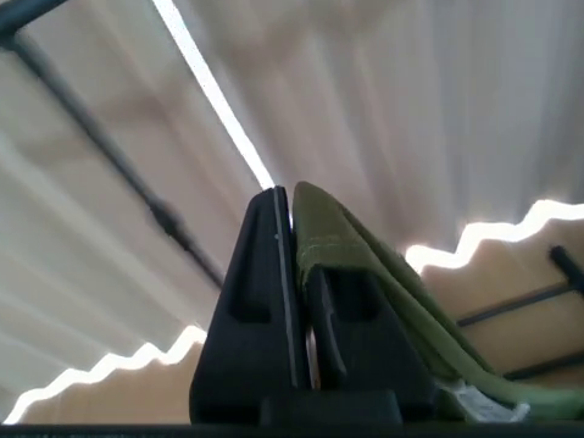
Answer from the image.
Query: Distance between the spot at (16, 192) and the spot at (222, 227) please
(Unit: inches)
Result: 17.7 inches
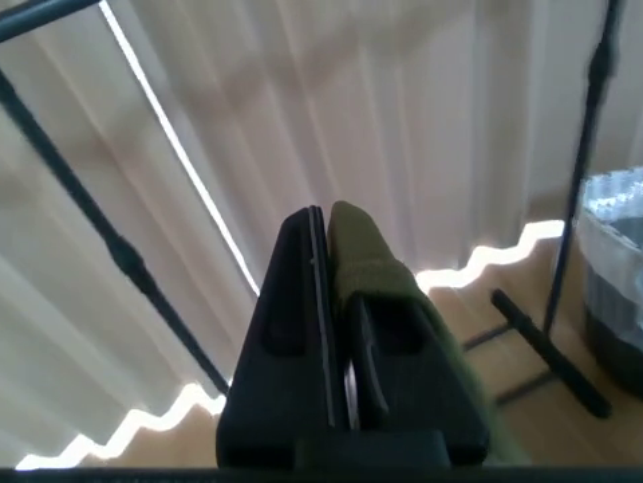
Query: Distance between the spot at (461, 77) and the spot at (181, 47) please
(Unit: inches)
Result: 22.5 inches
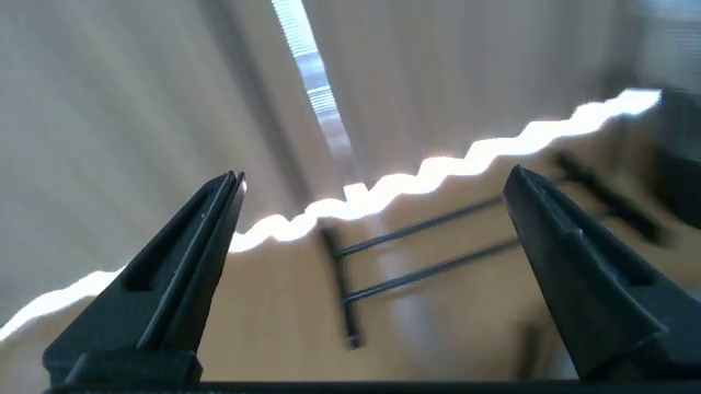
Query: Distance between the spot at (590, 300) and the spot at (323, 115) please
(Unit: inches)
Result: 35.9 inches
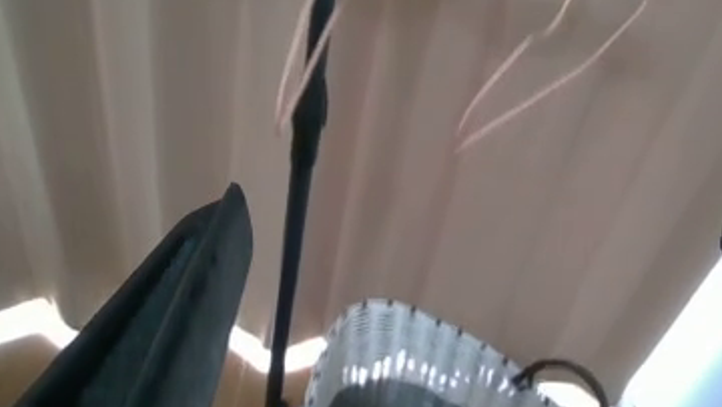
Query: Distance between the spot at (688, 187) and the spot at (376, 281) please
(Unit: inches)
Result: 23.7 inches
